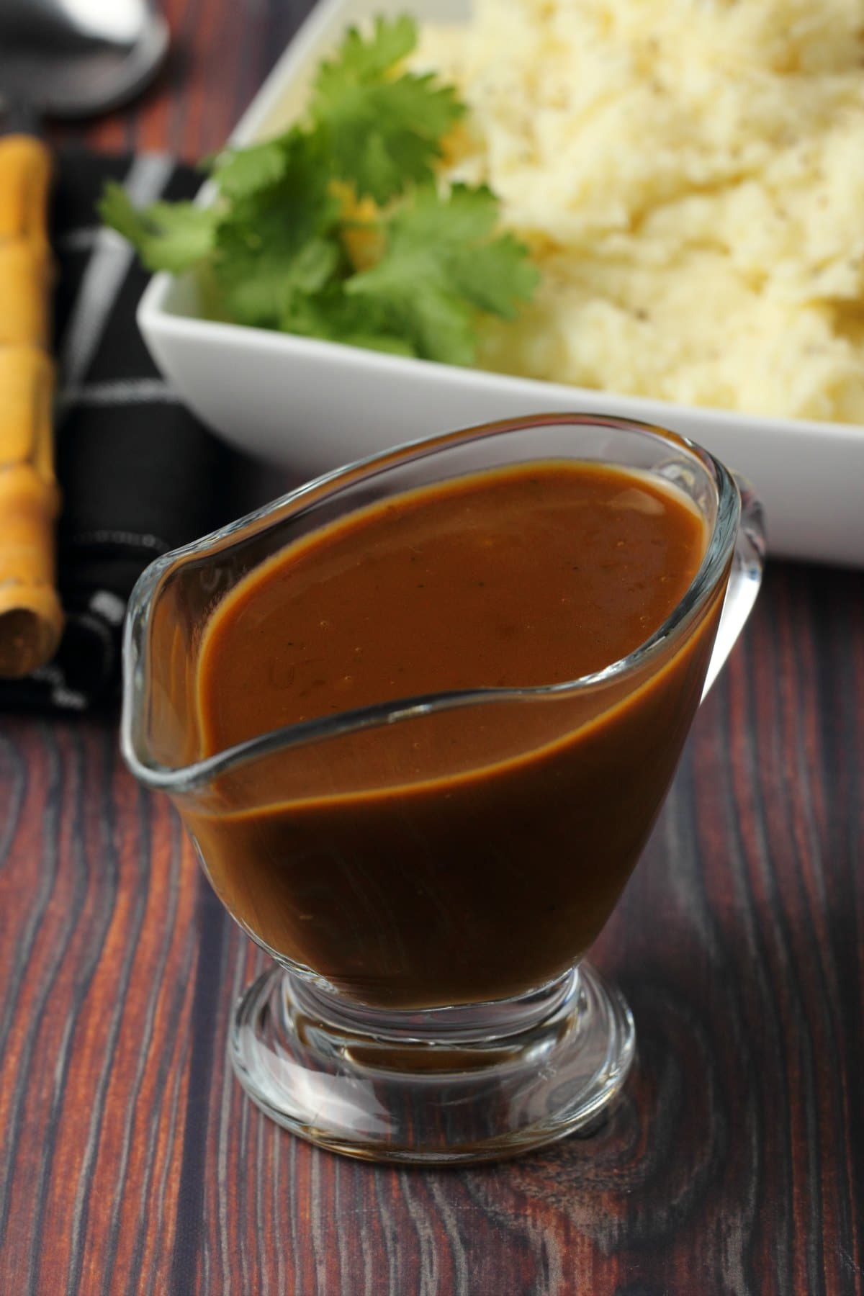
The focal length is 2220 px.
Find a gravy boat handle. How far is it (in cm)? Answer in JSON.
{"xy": [741, 577], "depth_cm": 38.6}
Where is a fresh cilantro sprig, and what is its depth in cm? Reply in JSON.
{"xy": [348, 212], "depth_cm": 52.6}
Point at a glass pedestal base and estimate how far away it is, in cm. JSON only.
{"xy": [433, 1068], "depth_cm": 37.9}
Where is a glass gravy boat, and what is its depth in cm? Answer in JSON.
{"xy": [438, 849], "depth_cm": 34.2}
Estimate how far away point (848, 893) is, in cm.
41.8
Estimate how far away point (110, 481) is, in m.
0.482
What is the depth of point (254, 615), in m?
0.369
